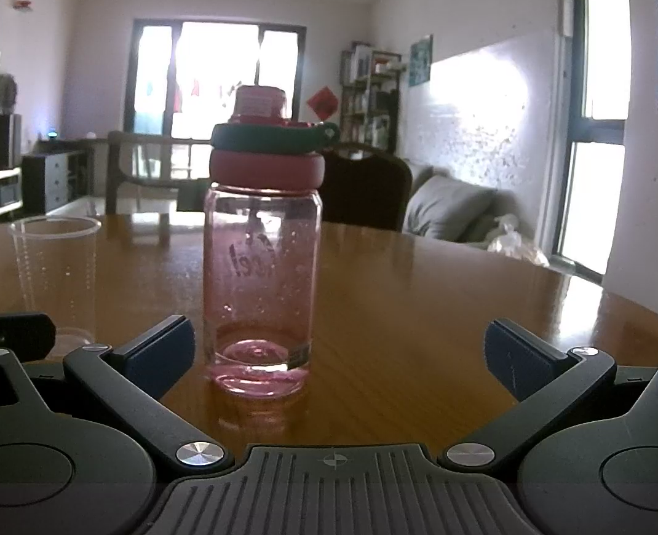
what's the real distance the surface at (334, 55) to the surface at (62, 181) about 310 cm
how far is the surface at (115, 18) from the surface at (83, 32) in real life about 41 cm
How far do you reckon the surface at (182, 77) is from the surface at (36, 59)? about 161 cm
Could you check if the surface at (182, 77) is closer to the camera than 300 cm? no
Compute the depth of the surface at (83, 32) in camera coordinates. about 403 cm
